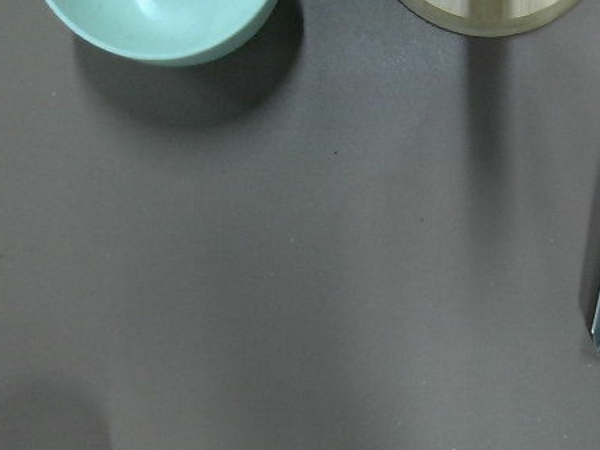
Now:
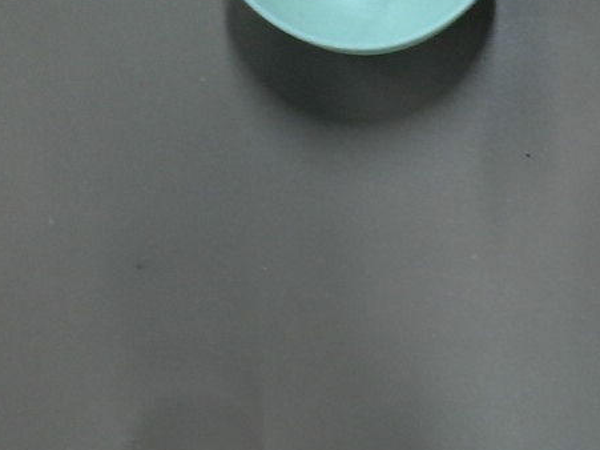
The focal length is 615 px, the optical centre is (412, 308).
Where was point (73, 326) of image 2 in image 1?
out of view
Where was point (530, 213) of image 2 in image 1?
[340, 202]
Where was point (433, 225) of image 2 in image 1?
[256, 214]
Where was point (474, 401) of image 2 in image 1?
[298, 369]
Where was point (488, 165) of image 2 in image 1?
[303, 161]
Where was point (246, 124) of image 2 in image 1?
[93, 131]
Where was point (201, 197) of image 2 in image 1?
[54, 194]
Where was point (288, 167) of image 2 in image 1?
[129, 166]
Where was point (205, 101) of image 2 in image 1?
[57, 112]
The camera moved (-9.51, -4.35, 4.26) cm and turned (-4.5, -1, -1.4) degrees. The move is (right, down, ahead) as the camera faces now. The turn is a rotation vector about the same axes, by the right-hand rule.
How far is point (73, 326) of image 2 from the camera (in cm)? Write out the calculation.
In image 1: out of view, so can't triangulate
Depth by eye: about 32.8 cm
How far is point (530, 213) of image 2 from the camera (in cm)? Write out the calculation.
In image 1: (340, 202)
Lens distortion: small
Corrected for the turn = (340, 202) rotated by (4.5, 1, 1.4) degrees = (353, 150)
Disparity in x = 353 - 530 = -177 px
Pixels from centre = 353 - 412 = -59 px
Depth = (focal length * move right - pixels from centre * move ahead) / disparity = (615 * (-9.51) - (-59) * 4.26) / (-177) = (-5848.65 - (-251.34)) / (-177) = -5597.31 / (-177) = 31.6 cm
